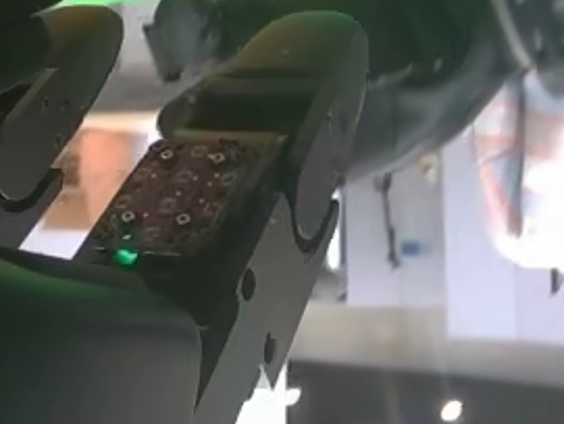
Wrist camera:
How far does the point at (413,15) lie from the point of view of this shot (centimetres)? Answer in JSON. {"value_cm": 25.2}
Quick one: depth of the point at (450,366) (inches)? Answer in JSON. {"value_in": 166.0}
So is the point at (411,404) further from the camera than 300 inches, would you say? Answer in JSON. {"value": false}
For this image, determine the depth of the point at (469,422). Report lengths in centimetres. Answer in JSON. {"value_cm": 434.7}
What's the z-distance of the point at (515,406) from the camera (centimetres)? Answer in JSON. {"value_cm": 442.3}
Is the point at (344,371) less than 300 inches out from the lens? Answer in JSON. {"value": true}
